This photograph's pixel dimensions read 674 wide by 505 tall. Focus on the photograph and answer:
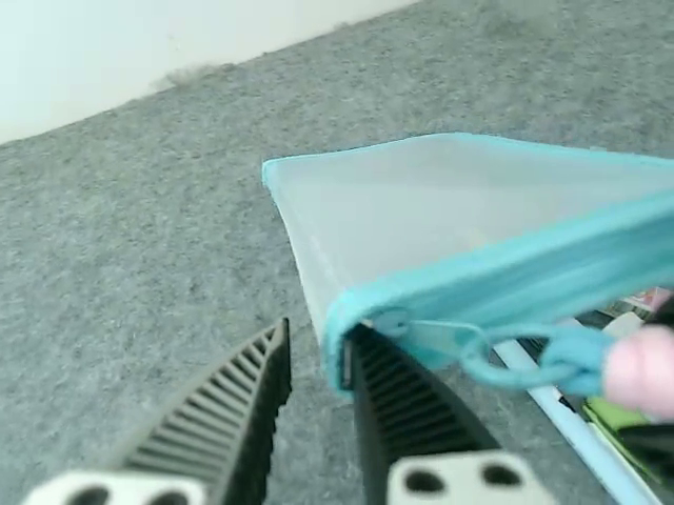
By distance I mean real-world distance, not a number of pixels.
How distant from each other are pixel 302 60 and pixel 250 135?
10.5 centimetres

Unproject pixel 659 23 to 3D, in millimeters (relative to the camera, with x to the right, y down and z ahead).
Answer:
(260, -185, 379)

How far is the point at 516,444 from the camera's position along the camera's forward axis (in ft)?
0.672

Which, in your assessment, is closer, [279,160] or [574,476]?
[574,476]

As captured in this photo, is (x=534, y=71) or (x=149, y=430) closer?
(x=149, y=430)

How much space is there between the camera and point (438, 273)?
0.115 meters

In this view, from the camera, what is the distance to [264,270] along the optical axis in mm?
281

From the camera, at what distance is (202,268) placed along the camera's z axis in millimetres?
288

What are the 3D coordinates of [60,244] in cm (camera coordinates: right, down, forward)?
(-18.5, -0.7, 32.0)

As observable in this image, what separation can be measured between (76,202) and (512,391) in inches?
12.31

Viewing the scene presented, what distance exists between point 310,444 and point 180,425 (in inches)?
5.60

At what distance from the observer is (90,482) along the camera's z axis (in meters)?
0.072

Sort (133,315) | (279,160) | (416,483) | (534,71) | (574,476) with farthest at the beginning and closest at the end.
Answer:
(534,71)
(279,160)
(133,315)
(574,476)
(416,483)

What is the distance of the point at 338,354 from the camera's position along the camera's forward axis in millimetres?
115

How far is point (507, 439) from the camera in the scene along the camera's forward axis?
206 mm

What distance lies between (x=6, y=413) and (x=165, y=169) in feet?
0.609

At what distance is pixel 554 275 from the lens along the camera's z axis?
4.74 inches
